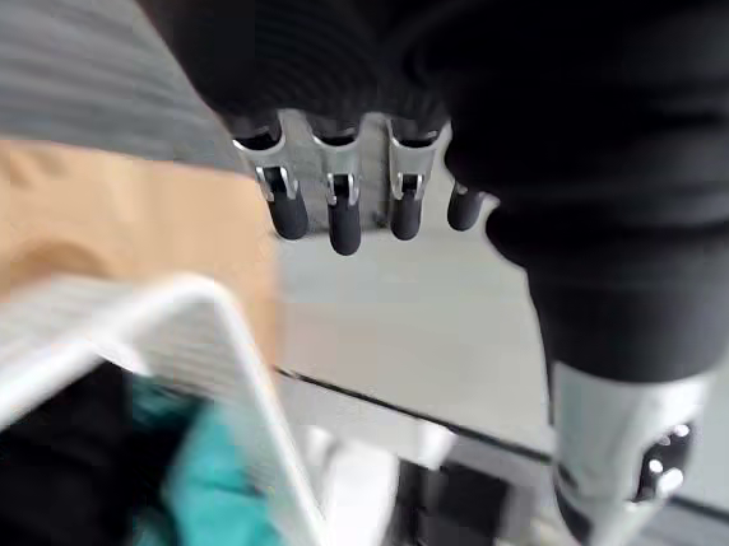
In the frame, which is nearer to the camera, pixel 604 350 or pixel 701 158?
pixel 701 158

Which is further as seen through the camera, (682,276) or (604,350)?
(604,350)

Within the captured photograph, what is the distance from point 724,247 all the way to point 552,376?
78mm

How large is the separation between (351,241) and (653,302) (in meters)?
0.105

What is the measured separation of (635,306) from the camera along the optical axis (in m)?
0.077

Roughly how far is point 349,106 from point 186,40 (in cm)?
2.9

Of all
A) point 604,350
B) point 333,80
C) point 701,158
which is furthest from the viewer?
point 604,350

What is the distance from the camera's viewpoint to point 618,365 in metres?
0.107

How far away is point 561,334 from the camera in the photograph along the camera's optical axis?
0.113m

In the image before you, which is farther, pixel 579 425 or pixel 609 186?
pixel 579 425

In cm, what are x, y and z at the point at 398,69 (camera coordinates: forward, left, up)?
(6.3, -0.6, 3.2)

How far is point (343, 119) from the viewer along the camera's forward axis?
0.083 metres

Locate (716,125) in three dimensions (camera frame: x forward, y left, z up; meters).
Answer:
(0.048, -0.045, 0.019)

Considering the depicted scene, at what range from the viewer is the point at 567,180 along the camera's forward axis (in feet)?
0.183

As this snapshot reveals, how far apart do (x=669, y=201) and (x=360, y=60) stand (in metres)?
0.052

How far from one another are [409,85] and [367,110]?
0.047ft

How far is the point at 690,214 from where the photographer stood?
0.061 metres

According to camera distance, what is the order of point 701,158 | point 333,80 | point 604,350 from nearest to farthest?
point 701,158, point 333,80, point 604,350

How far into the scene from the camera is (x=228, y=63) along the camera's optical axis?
0.072 metres

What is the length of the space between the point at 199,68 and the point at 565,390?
0.134 metres

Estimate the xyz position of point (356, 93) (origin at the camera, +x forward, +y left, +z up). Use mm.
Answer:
(73, 1, 32)

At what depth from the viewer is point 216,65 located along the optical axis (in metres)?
0.073

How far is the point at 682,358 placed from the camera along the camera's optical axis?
100 millimetres
